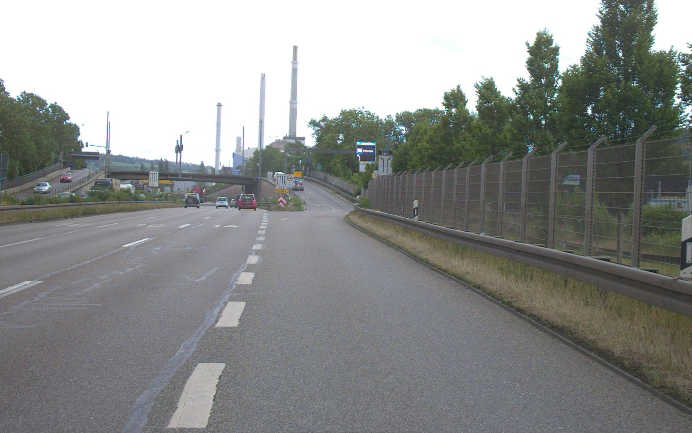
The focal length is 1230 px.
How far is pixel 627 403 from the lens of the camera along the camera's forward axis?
9.02 meters

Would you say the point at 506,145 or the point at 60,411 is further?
the point at 506,145

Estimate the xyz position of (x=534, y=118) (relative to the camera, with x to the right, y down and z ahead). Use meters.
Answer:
(5.52, -2.67, 35.68)

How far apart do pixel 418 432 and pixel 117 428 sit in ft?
6.39

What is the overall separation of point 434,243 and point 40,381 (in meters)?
23.0

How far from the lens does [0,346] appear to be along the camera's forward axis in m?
12.0

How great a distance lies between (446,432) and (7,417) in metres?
2.93

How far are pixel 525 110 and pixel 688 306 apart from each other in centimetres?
2604

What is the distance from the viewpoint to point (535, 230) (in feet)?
74.4

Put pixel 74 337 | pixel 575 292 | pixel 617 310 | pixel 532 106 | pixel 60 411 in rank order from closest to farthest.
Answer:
pixel 60 411
pixel 74 337
pixel 617 310
pixel 575 292
pixel 532 106

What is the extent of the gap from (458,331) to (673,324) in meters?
2.84

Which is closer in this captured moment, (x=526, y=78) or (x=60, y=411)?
(x=60, y=411)

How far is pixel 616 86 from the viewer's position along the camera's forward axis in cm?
2724

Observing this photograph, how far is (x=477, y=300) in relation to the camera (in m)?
17.5

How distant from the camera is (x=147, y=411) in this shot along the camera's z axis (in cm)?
870

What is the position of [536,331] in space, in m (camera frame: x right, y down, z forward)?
(2.13, 1.31, 13.67)

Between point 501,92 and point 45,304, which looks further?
point 501,92

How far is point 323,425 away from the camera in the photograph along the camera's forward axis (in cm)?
827

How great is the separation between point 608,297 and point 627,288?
2176 millimetres

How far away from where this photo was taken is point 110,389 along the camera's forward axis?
9.59 m

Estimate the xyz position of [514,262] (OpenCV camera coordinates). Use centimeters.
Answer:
(282, 83, 2032)

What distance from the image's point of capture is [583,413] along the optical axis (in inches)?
340

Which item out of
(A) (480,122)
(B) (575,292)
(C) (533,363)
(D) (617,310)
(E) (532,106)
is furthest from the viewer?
(A) (480,122)
